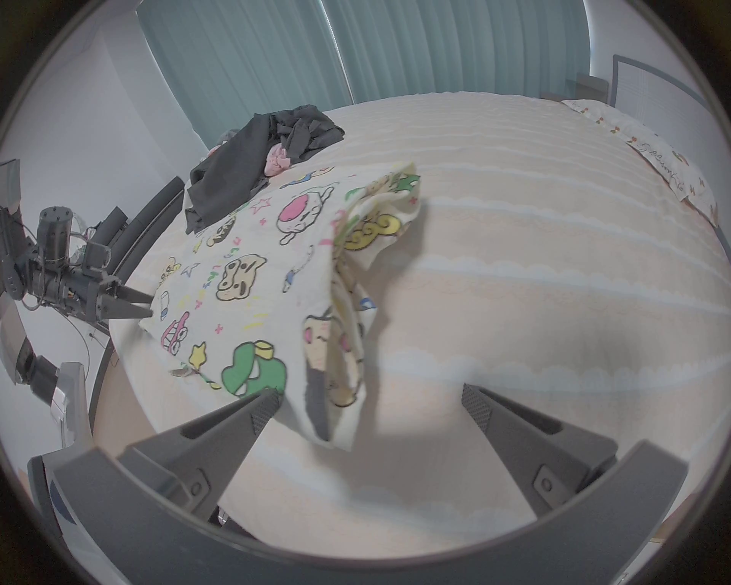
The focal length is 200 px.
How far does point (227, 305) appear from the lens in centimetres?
12.7

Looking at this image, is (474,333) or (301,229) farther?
(301,229)

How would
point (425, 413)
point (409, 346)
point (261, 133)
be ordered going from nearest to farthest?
1. point (425, 413)
2. point (409, 346)
3. point (261, 133)

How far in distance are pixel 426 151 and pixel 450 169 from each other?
0.258ft

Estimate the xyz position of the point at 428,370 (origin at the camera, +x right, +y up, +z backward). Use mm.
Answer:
(35, -43, -102)

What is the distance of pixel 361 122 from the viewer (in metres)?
0.472

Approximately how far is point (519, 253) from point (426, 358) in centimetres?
10.5

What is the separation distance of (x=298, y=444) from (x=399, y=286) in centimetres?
12.0

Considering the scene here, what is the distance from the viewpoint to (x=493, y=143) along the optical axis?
0.234 m

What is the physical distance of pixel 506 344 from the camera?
0.096m

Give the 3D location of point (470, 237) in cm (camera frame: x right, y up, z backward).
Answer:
(8.3, 4.5, -14.2)

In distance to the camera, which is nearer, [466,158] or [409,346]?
[409,346]

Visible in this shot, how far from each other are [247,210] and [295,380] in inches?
6.64

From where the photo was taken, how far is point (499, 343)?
98 mm

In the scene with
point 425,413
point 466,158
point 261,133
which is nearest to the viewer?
point 425,413

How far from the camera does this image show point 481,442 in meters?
0.074

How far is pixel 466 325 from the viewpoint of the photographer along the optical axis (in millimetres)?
110

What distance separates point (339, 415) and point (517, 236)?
6.89 inches

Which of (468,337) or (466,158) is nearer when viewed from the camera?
(468,337)

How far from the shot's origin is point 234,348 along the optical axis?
4.21 inches

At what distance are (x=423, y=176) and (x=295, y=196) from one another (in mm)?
154

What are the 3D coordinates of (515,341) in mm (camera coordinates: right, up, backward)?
(87, -28, -96)

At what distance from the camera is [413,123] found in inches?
14.30
